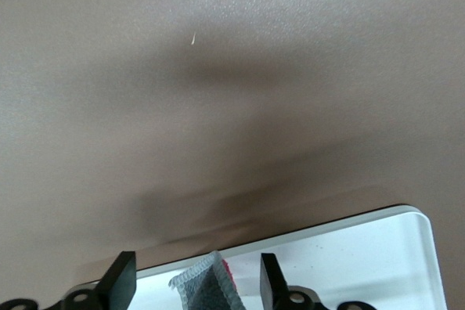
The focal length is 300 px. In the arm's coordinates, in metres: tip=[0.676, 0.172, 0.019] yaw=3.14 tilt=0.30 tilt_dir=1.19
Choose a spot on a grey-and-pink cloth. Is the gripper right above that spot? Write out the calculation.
Grey-and-pink cloth: at (210, 304)
Where the gripper would land: (205, 235)
Offset right in the image ≈ 0.009 m
Offset up in the image ≈ -0.003 m
Image right, in the arm's axes = (cos(yaw), sin(yaw)) = (cos(3.14), sin(3.14)) = (-1.000, 0.002)
Image up, in the arm's axes = (-sin(yaw), cos(yaw)) = (-0.002, -1.000)
Move = offset right · image right + offset up · image up = 0.009 · (-1.000, 0.002) + (-0.003) · (-0.002, -1.000) = (-0.009, 0.003) m
New position = tip + move = (0.676, 0.172) + (-0.009, 0.003) = (0.667, 0.175) m
Length of the move = √((-0.009)² + 0.003²) = 0.009 m
Lined up (within 0.02 m)? 0.009 < 0.02, so yes
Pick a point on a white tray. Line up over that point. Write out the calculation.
White tray: at (371, 252)
Where the gripper would land: (205, 235)
Offset right in the image ≈ 0.098 m
Offset up in the image ≈ -0.003 m
Image right, in the arm's axes = (cos(yaw), sin(yaw)) = (cos(3.14), sin(3.14)) = (-1.000, 0.002)
Image up, in the arm's axes = (-sin(yaw), cos(yaw)) = (-0.002, -1.000)
Move = offset right · image right + offset up · image up = 0.098 · (-1.000, 0.002) + (-0.003) · (-0.002, -1.000) = (-0.098, 0.003) m
New position = tip + move = (0.676, 0.172) + (-0.098, 0.003) = (0.578, 0.175) m
Length of the move = √((-0.098)² + 0.003²) = 0.098 m
Lined up before moving (within 0.02 m)? 0.098 ≥ 0.02, so no
